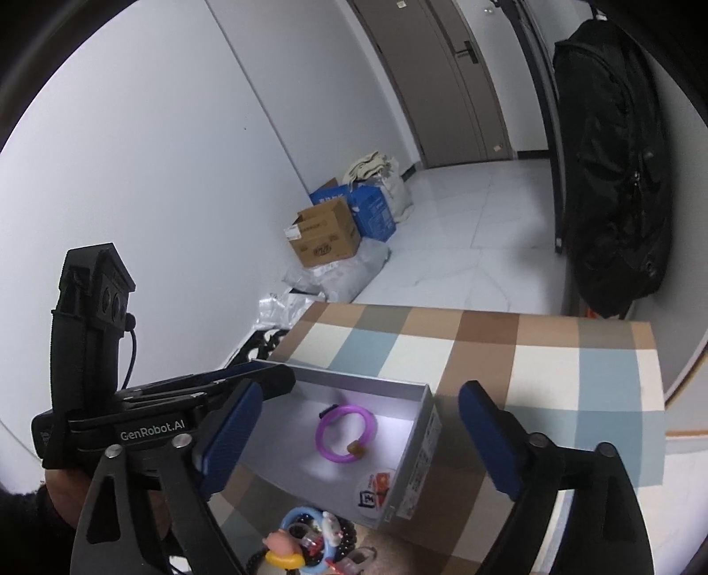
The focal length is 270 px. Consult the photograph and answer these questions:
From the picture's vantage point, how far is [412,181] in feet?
6.861

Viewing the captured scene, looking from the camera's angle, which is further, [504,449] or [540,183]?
[540,183]

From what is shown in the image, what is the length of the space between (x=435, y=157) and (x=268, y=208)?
1.735 metres

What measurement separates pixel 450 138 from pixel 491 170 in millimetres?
517

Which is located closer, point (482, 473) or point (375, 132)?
point (482, 473)

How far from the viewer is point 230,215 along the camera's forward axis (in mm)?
979

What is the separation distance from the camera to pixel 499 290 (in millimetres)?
857

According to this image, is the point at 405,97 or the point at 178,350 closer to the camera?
the point at 178,350

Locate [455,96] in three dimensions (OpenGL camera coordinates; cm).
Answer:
(76.0, 170.1, -161.5)

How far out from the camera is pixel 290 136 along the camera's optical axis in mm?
1156

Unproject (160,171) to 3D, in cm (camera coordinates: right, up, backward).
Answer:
(-73.2, 49.6, -70.0)

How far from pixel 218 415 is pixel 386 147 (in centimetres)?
223.5

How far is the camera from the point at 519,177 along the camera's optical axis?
4.846 ft

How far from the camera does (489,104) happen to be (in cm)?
152.6

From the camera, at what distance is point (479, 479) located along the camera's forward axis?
0.153m

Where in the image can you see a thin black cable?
[134,349]

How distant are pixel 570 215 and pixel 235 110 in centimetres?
128.0

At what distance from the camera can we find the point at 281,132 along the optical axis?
3.644ft
